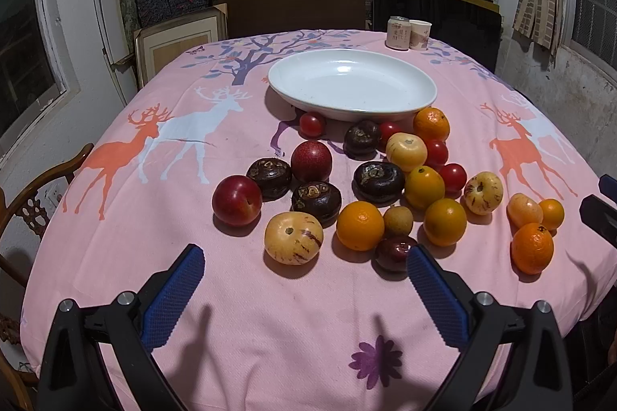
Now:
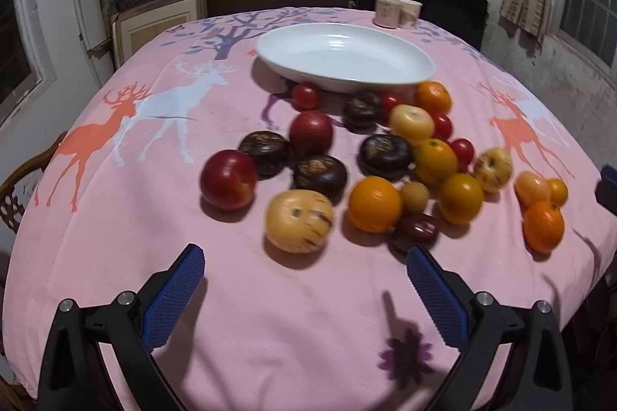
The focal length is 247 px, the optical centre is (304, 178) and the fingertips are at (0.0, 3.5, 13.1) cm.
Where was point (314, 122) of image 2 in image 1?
[313, 151]
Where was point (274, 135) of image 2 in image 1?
[279, 162]
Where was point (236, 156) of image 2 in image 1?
[243, 181]
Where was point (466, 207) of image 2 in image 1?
[448, 230]
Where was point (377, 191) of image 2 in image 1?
[361, 215]
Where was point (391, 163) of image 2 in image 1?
[381, 188]
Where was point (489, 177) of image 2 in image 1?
[477, 201]
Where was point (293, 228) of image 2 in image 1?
[285, 244]
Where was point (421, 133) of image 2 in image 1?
[413, 160]
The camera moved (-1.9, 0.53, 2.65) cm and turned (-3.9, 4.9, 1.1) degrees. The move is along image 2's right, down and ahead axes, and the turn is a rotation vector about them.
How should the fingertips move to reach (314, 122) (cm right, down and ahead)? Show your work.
Same point in image 1: (313, 151)
Lens distortion: small
Corrected for the turn = (313, 151) rotated by (3.9, -4.9, -1.1) degrees = (291, 134)
Shift in x = 291 − 314 = -23 px
Pixels from centre = 291 − 304 = -13 px
Depth = (focal length × move right − pixels from centre × move ahead) ÷ shift = (247 × (-1.9) − (-13) × 2.65) ÷ (-23) = (-469.3 − (-34.45)) ÷ (-23) = -434.85 ÷ (-23) = 18.9 cm
Right of the camera = (x − centre x) × depth ÷ focal length = (314 − 304) × 18.9 ÷ 247 = 0.8 cm
Down from the camera = (y − centre y) × depth ÷ focal length = (122 − 178) × 18.9 ÷ 247 = -4.3 cm
From the fingertips = (right, down, depth) − fingertips = (0.8, -4.3, 18.9) − (0.0, 3.5, 13.1) = (0.8, -7.8, 5.8) cm
Between the fingers? no
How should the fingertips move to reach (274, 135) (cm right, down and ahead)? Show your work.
Same point in image 1: (279, 162)
Lens distortion: small
Corrected for the turn = (279, 162) rotated by (3.9, -4.9, -1.1) degrees = (257, 145)
Shift in x = 257 − 274 = -17 px
Pixels from centre = 257 − 304 = -47 px
Depth = (focal length × move right − pixels from centre × move ahead) ÷ shift = (247 × (-1.9) − (-47) × 2.65) ÷ (-17) = (-469.3 − (-124.55)) ÷ (-17) = -344.75 ÷ (-17) = 20.3 cm
Right of the camera = (x − centre x) × depth ÷ focal length = (274 − 304) × 20.3 ÷ 247 = -2.5 cm
Down from the camera = (y − centre y) × depth ÷ focal length = (135 − 178) × 20.3 ÷ 247 = -3.5 cm
From the fingertips = (right, down, depth) − fingertips = (-2.5, -3.5, 20.3) − (0.0, 3.5, 13.1) = (-2.5, -7.0, 7.2) cm
Between the fingers? no
